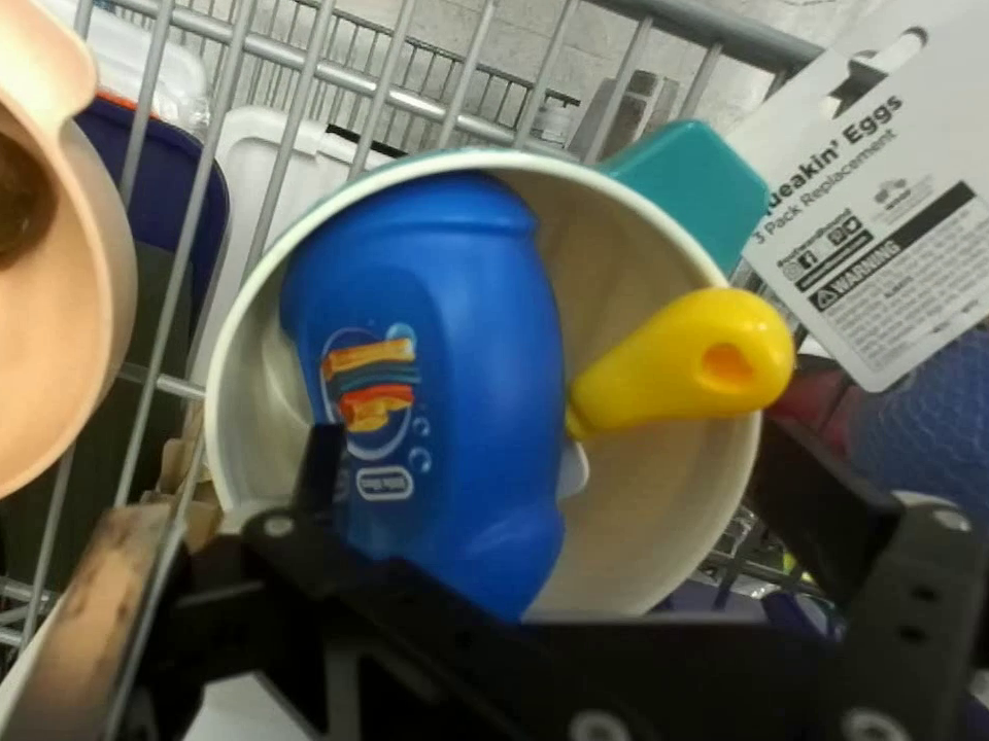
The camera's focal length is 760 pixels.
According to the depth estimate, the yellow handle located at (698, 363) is 151 mm from the camera.
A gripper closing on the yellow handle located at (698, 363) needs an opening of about 24 mm.
